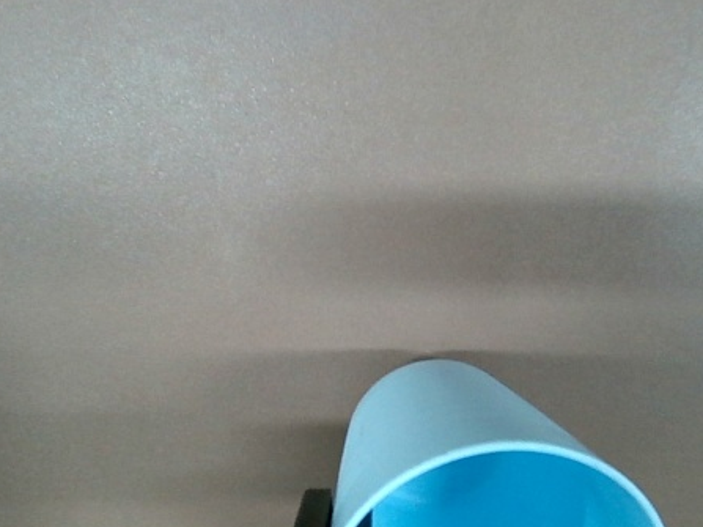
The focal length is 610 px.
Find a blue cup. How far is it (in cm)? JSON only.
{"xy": [496, 508], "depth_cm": 20.2}
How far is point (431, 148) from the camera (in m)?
0.20
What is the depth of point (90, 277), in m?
0.21
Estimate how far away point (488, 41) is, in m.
0.19
